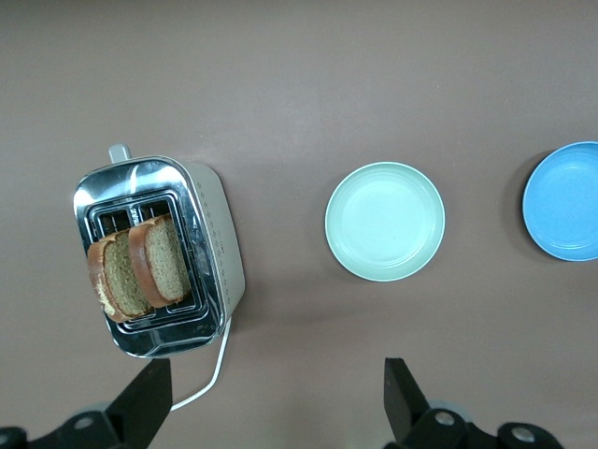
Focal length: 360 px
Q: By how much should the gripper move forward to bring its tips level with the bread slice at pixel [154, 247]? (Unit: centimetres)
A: 25 cm.
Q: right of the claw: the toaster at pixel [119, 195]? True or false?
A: False.
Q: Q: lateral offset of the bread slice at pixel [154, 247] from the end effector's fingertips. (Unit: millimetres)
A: Left 160 mm.
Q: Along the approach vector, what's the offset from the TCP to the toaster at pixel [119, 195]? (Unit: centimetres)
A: 27 cm.
